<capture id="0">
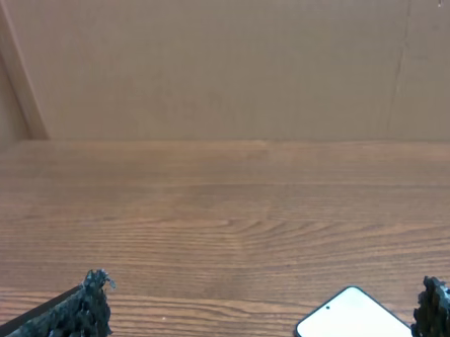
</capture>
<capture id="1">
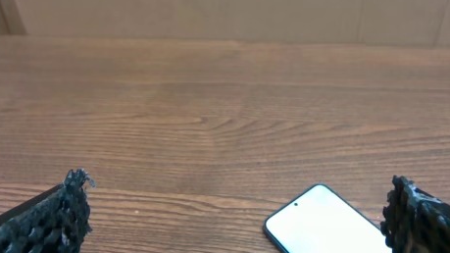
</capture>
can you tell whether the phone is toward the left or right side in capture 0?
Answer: right
